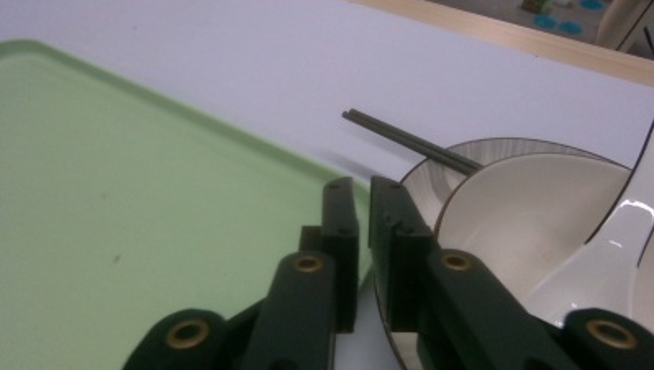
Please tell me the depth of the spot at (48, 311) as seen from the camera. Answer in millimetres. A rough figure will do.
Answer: 178 mm.
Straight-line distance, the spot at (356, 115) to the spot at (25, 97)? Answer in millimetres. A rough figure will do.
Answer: 270 mm.
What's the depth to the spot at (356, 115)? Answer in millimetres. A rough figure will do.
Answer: 227 mm.
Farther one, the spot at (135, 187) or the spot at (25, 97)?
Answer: The spot at (25, 97).
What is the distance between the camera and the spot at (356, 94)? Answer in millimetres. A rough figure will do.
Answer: 293 mm.
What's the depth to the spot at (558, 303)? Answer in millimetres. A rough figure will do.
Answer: 136 mm.
